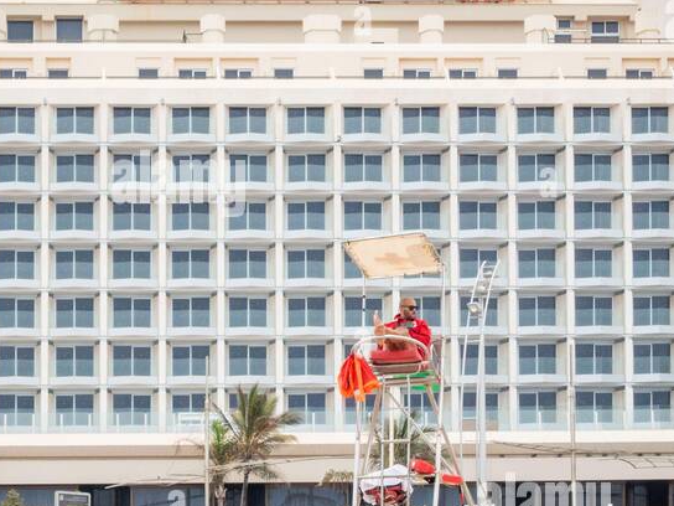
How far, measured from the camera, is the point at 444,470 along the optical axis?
45.4 meters

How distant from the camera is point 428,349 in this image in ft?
137

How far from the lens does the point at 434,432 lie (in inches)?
1834

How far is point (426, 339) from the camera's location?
43.1 meters

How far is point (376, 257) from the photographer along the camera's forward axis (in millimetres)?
42454

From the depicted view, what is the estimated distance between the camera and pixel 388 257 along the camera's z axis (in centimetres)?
4244

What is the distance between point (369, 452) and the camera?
1745 inches

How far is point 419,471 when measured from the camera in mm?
45389
